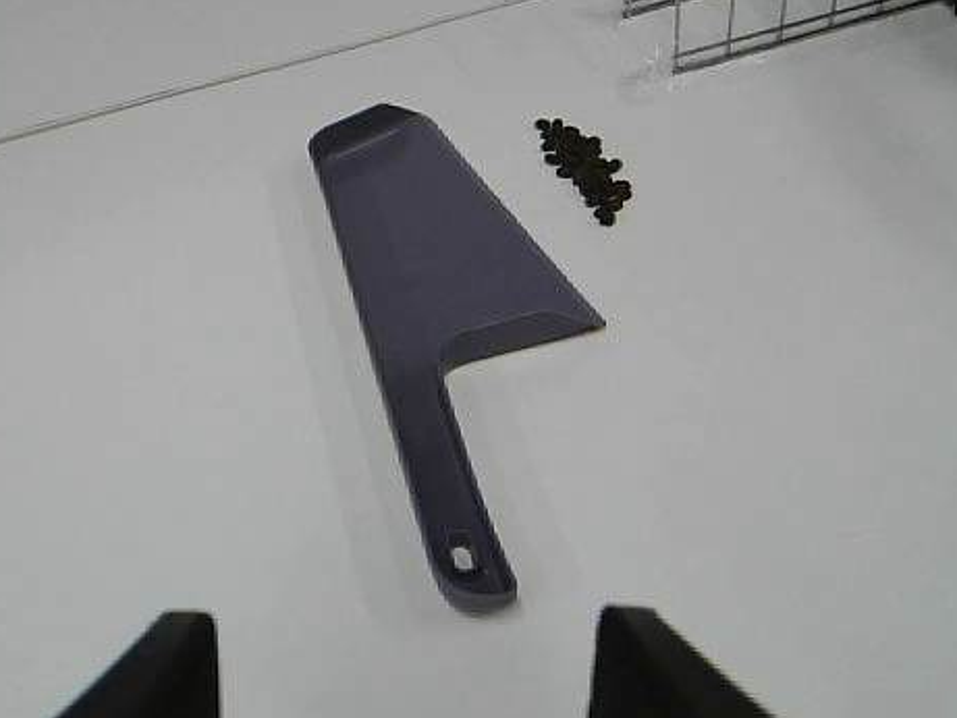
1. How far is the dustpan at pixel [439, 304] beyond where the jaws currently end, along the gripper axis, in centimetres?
40.9 cm.
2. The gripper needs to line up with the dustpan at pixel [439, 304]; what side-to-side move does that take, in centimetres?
That's 2.5 cm to the right.
